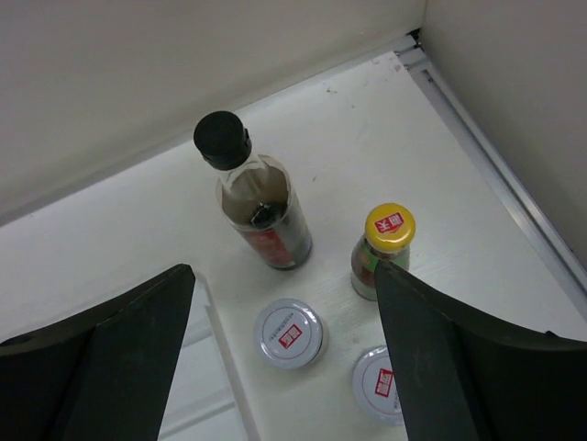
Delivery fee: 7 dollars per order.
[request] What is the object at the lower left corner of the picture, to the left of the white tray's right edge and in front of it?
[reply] It is a dark gripper finger.
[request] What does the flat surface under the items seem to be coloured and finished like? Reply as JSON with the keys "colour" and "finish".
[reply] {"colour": "white", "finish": "smooth"}
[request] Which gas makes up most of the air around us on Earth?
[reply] Nitrogen
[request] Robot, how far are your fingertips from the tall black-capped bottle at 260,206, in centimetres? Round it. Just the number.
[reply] 13
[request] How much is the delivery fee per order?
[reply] 7 dollars
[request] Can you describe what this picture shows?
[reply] A dark two-fingered gripper is above a white surface holding a black-capped bottle, a smaller yellow-capped container, and two containers with pale round lids.
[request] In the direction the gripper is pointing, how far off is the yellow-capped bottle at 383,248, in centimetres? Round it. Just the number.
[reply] 6
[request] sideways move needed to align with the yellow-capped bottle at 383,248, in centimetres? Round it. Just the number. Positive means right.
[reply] +7
